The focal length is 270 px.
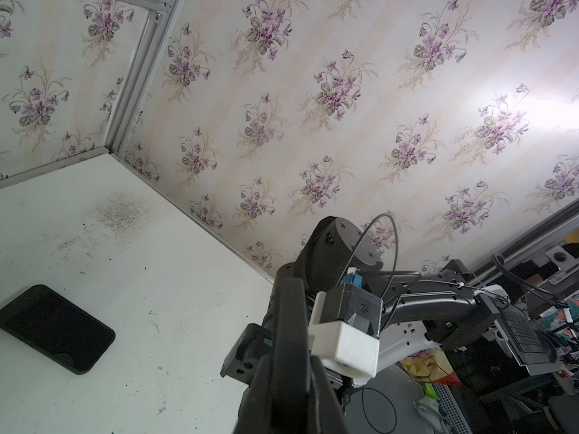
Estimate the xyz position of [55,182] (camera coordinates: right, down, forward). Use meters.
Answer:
(-0.511, -0.070, 0.594)

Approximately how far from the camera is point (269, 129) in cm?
72.6

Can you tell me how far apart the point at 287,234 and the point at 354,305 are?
27.05 inches

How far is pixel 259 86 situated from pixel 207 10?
18.9 cm

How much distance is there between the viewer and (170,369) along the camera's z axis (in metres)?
0.50

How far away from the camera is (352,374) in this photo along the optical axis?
174mm

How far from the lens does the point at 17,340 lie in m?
0.40

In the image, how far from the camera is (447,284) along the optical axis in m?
0.41

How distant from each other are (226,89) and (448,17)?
524mm

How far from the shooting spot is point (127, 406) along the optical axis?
42.9 cm

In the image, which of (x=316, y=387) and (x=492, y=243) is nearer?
(x=316, y=387)

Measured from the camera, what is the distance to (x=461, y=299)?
0.40 m

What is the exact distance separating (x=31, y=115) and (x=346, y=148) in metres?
0.69

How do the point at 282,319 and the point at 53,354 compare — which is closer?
the point at 282,319

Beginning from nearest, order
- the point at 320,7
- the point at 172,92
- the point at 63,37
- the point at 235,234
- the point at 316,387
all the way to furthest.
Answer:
the point at 316,387
the point at 63,37
the point at 320,7
the point at 172,92
the point at 235,234

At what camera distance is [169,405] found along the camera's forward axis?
1.526 ft

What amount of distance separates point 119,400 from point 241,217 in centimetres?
51.7

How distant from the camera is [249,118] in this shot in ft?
2.37

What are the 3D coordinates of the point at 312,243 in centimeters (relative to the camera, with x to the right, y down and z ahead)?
(2.5, 2.7, 30.0)

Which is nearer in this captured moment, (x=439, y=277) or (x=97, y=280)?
(x=439, y=277)

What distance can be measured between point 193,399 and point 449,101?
79.6 cm

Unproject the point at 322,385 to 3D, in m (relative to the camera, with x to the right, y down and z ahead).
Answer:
(0.009, 0.045, 0.076)

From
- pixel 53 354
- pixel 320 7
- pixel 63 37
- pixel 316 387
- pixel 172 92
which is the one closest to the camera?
pixel 316 387
